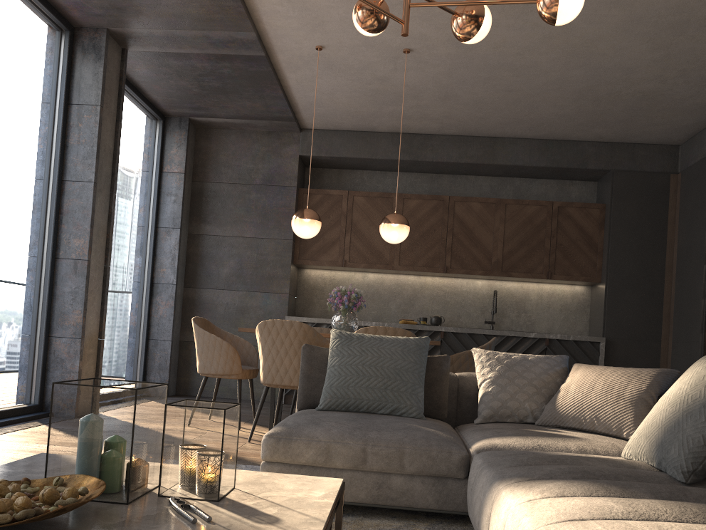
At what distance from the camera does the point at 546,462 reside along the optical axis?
201cm

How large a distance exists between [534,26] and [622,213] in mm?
2868

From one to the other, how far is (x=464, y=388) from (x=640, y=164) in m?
4.68

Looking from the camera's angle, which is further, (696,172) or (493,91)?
(696,172)

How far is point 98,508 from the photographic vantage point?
4.32 feet

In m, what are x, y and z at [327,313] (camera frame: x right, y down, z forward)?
(-0.30, 0.57, 7.38)

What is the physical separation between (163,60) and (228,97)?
0.85m

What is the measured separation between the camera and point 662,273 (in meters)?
6.67

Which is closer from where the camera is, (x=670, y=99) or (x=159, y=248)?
(x=670, y=99)

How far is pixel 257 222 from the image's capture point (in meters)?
7.07

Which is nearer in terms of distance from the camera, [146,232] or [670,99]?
[670,99]

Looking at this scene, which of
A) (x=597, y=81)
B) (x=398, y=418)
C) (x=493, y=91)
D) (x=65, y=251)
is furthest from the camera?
(x=493, y=91)

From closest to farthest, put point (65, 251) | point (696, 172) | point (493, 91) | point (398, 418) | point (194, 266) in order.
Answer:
1. point (398, 418)
2. point (65, 251)
3. point (493, 91)
4. point (696, 172)
5. point (194, 266)

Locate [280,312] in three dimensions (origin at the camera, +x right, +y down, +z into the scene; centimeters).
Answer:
(-81, 52, 693)

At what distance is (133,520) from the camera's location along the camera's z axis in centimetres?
126

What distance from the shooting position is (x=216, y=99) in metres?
6.36

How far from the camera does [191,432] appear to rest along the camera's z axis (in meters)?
1.47

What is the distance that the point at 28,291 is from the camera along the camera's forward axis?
4.57 metres

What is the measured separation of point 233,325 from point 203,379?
220cm

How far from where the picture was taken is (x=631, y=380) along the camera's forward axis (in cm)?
284

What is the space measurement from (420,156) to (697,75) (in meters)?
2.74

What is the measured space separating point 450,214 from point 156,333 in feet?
11.4

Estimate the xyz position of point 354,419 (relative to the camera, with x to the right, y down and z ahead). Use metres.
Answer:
(0.00, 0.68, 2.72)
